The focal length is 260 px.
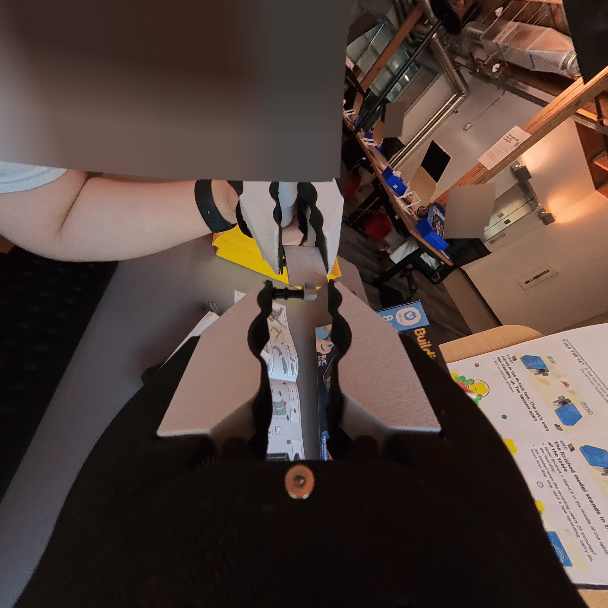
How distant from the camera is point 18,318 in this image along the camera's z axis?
273 millimetres

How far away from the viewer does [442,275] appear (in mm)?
2993

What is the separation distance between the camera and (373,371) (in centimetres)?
7.9

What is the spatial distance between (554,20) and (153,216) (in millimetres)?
6348

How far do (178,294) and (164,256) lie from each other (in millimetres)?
83

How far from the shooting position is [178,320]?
407mm

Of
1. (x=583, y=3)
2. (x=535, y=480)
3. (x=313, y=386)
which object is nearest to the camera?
(x=535, y=480)

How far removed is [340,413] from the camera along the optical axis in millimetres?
73

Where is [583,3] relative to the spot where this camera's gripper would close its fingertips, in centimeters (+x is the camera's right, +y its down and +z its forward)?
(212.1, -227.0, 178.2)

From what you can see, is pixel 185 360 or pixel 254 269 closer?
pixel 185 360

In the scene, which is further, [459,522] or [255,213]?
[255,213]

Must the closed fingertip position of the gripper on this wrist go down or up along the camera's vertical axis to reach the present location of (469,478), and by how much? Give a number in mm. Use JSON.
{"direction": "down", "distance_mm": 50}

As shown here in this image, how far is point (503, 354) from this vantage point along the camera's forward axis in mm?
438

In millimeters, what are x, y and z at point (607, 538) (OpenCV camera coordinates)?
(352, 271, 295)

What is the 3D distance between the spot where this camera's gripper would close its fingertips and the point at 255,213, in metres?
0.06

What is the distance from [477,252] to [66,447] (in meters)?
3.46

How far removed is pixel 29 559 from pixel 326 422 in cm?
34.0

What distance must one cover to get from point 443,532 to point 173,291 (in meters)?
0.46

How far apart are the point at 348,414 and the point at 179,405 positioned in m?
0.05

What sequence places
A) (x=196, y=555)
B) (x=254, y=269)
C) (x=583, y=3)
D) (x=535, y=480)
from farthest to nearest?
(x=583, y=3)
(x=254, y=269)
(x=535, y=480)
(x=196, y=555)

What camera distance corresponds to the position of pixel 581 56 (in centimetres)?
218.7

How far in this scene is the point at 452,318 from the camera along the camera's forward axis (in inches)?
160.91

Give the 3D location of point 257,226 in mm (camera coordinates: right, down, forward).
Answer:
(-29, -49, 161)

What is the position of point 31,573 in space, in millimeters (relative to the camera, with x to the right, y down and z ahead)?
(-223, 221, 209)

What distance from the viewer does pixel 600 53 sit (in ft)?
7.15

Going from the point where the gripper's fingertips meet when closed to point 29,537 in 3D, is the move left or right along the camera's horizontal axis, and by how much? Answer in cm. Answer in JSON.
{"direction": "left", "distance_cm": 23.0}
